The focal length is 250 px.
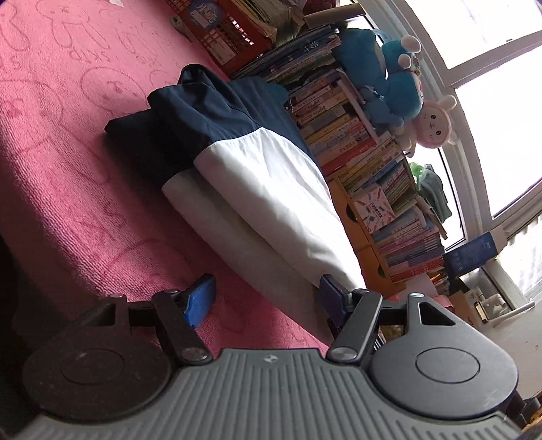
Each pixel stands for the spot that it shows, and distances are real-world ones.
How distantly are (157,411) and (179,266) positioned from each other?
0.11 meters

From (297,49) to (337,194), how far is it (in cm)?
39.0

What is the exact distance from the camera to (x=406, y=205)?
71.3 centimetres

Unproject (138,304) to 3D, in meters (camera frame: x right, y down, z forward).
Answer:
(-0.051, 0.033, 0.084)

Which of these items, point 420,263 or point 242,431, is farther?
point 420,263

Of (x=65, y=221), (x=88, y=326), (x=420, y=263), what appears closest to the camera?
(x=88, y=326)

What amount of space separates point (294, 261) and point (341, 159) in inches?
21.83

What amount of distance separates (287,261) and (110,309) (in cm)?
10.1

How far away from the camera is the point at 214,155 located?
0.13 m

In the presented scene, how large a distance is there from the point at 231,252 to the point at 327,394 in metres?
0.11

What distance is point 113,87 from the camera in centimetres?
15.6

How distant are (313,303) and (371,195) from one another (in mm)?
581

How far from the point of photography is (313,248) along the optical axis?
0.484ft

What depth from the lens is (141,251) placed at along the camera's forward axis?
12.5 centimetres

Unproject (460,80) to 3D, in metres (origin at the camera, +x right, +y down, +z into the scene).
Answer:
(0.653, -0.478, 0.583)

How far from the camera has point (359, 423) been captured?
0.117 ft

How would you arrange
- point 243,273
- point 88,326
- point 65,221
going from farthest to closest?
point 243,273 → point 65,221 → point 88,326

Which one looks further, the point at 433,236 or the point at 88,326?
the point at 433,236

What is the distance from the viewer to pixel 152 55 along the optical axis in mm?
242

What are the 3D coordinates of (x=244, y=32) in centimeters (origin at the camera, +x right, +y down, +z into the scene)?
(-6.0, -43.8, 47.2)

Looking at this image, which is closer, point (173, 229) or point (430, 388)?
point (430, 388)

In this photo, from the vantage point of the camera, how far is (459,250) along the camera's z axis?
28.36 inches

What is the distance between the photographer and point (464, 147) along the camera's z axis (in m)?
0.69
